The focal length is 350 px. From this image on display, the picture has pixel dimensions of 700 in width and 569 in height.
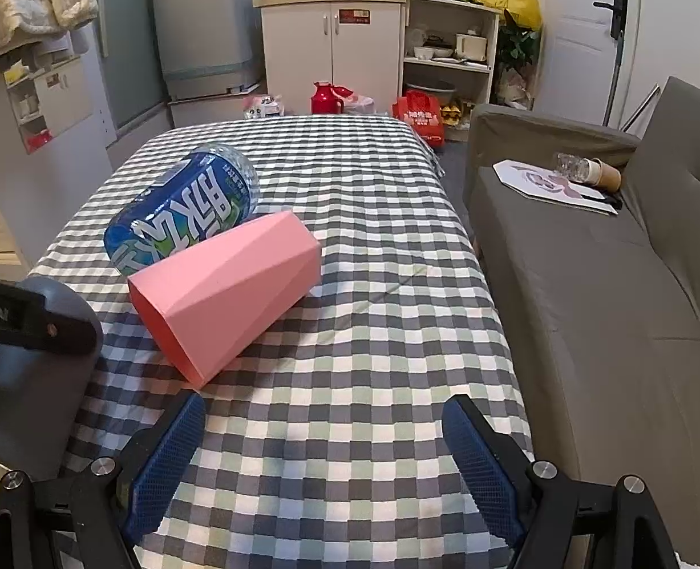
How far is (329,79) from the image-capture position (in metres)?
1.588

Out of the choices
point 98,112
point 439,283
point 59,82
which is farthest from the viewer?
point 98,112

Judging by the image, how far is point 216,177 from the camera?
0.707 ft

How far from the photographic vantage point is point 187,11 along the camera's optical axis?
1.233 m

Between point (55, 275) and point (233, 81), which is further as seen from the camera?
point (233, 81)

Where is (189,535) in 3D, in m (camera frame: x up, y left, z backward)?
(-0.109, 0.068, -0.113)

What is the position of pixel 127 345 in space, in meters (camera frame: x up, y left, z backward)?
(-0.037, 0.138, -0.186)

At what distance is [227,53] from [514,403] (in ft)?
6.237

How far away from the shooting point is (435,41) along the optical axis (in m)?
1.588

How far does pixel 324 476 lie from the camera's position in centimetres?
13.9

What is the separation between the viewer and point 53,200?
93.4 centimetres

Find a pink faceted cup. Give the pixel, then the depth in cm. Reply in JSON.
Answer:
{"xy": [229, 282], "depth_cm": 15.2}

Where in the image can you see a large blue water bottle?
[183,214]

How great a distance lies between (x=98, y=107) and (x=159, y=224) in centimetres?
153.0

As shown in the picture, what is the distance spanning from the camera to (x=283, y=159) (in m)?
0.369

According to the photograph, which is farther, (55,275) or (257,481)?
(55,275)

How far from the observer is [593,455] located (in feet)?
1.084

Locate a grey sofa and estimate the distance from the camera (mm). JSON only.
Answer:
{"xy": [611, 288], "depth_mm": 538}

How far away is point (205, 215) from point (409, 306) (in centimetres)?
13.8

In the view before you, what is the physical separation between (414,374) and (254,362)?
0.085m
